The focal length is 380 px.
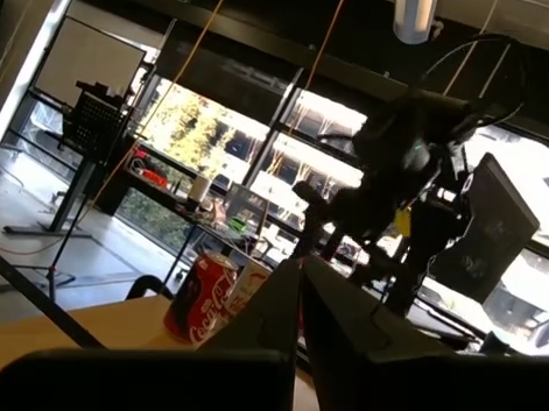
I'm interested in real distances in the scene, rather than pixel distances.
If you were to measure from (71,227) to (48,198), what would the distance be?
0.85 metres

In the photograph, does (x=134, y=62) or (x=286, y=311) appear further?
(x=134, y=62)

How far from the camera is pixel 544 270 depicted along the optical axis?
3068mm

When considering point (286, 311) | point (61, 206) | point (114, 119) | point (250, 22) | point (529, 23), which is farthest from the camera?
point (250, 22)

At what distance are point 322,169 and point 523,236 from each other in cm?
220.9

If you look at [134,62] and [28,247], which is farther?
[134,62]

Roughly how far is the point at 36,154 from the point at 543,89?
462.0 centimetres

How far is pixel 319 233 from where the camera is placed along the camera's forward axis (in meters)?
0.47

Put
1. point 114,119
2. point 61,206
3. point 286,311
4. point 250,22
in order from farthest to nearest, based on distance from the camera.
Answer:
1. point 250,22
2. point 61,206
3. point 114,119
4. point 286,311

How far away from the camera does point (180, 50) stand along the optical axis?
3.75 meters

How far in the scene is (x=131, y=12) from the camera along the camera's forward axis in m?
3.88

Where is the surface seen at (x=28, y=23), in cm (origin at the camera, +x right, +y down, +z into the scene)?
(-249.2, -184.2, 371.2)

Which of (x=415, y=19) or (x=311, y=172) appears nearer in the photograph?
(x=415, y=19)

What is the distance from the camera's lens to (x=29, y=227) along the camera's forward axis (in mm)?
2809

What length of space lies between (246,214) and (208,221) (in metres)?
1.21

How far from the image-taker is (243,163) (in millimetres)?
3585

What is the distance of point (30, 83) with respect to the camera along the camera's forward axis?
3909 millimetres

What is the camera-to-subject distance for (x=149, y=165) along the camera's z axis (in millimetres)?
2875

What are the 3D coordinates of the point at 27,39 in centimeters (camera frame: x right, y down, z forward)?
(-251.3, -169.5, 372.5)

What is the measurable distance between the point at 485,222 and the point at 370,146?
94.1 centimetres

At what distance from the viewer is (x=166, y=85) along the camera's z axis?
3750 millimetres

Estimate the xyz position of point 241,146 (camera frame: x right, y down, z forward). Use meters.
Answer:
(-0.313, -0.565, 3.594)

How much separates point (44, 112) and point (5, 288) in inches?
100.36
